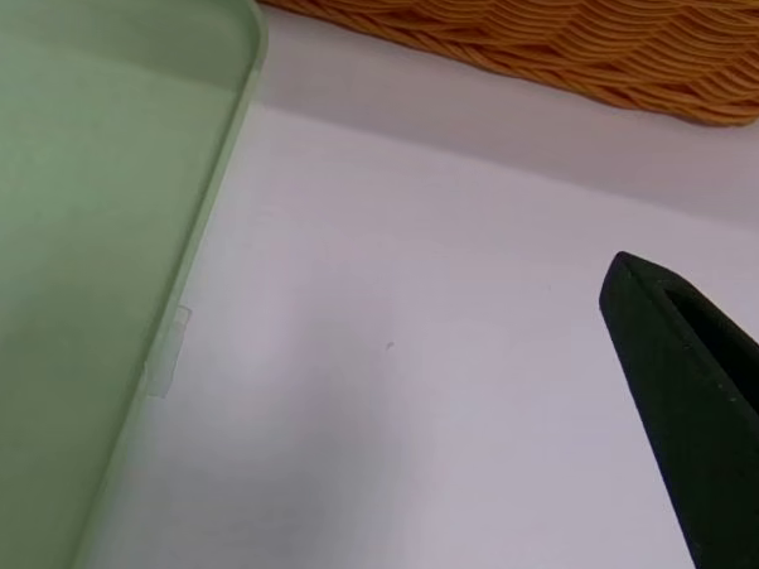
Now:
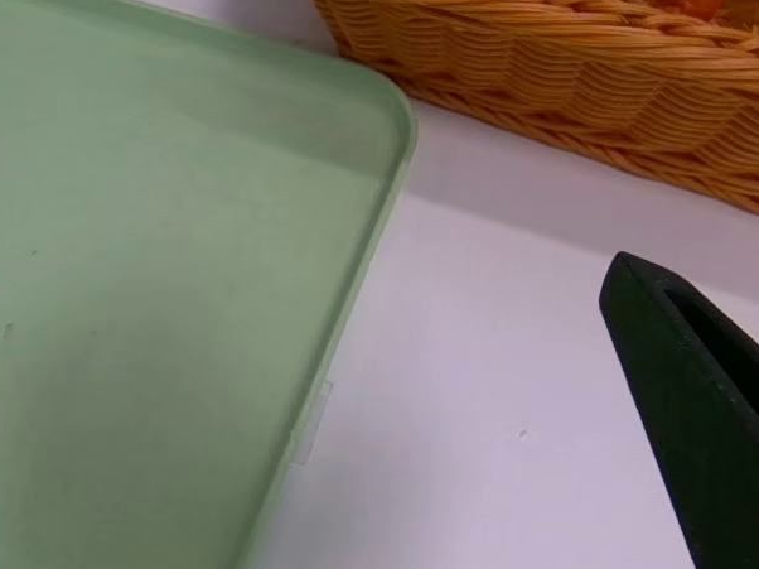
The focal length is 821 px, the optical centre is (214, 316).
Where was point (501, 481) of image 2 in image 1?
[369, 398]
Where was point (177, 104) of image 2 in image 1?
[8, 22]
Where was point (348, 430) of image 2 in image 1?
[208, 359]
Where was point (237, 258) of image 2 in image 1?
[81, 185]
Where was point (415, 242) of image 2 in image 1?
[271, 157]
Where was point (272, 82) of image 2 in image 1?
out of view
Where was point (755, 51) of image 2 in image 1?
out of view
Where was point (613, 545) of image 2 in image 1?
[483, 452]
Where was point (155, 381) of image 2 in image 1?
out of view
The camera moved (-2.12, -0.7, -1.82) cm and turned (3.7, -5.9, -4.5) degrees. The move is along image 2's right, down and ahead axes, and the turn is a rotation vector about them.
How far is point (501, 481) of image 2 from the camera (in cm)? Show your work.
Same point in image 1: (369, 398)
Lens distortion: small
With the camera's turn undone = (369, 398) rotated by (-3.7, 5.9, 4.5) degrees = (451, 470)
Parallax in x = 451 - 501 = -50 px
Pixels from centre = 451 - 214 = 237 px
Depth = (focal length * move right - pixels from centre * move ahead) / parallax = (821 * (-2.12) - 237 * (-1.82)) / (-50) = (-1740.52 - (-431.34)) / (-50) = -1309.18 / (-50) = 26.2 cm
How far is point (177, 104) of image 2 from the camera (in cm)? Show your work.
Same point in image 1: (8, 22)
Lens distortion: small
With the camera's turn undone = (8, 22) rotated by (-3.7, 5.9, 4.5) degrees = (120, 74)
Parallax in x = 120 - 177 = -57 px
Pixels from centre = 120 - 214 = -94 px
Depth = (focal length * move right - pixels from centre * move ahead) / parallax = (821 * (-2.12) - (-94) * (-1.82)) / (-57) = (-1740.52 - 171.08) / (-57) = -1911.6 / (-57) = 33.5 cm
